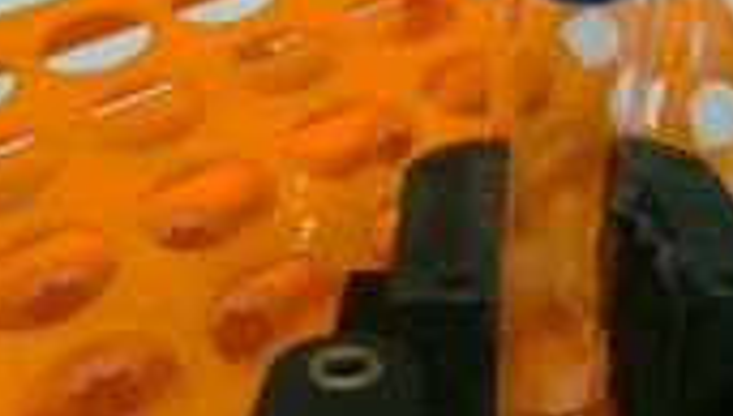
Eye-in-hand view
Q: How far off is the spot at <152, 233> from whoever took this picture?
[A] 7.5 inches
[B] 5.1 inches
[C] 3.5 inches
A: [B]
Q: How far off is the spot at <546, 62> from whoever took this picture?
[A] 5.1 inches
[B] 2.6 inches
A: [B]
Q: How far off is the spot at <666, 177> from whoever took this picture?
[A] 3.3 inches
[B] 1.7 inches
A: [A]
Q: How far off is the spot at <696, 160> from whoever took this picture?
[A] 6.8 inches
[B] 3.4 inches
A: [B]
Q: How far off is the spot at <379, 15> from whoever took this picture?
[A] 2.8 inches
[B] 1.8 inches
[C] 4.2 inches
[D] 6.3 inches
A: [D]
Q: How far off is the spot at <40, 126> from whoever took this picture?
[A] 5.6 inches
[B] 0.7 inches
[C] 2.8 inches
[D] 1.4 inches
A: [A]
